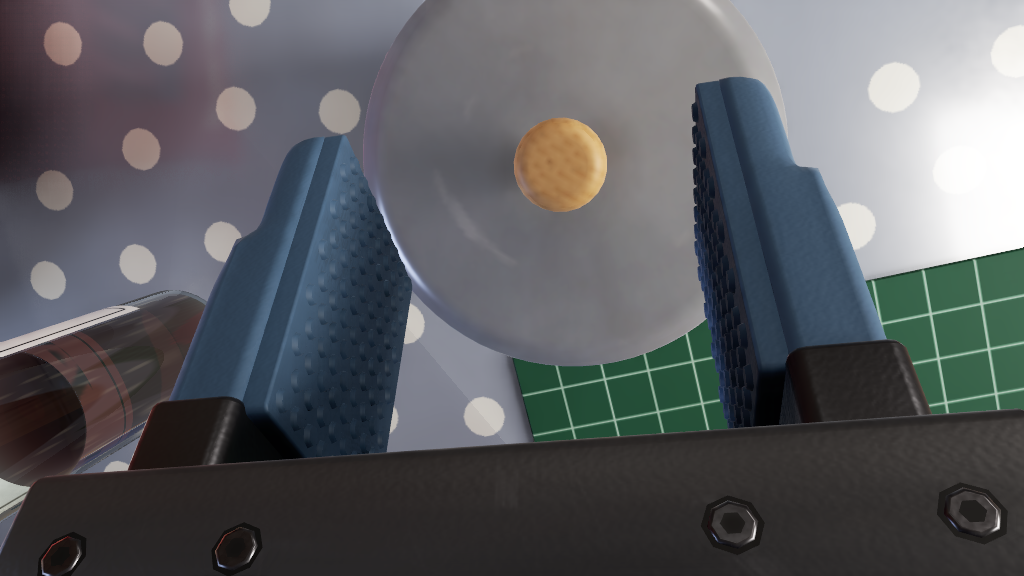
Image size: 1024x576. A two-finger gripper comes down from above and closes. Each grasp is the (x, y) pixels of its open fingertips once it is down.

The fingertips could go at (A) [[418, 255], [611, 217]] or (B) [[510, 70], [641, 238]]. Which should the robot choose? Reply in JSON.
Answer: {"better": "B", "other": "slips"}

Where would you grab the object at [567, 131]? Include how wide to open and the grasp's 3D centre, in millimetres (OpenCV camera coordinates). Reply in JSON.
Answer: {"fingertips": [[541, 73], [588, 250]], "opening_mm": 44, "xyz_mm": [13, -30, 182]}

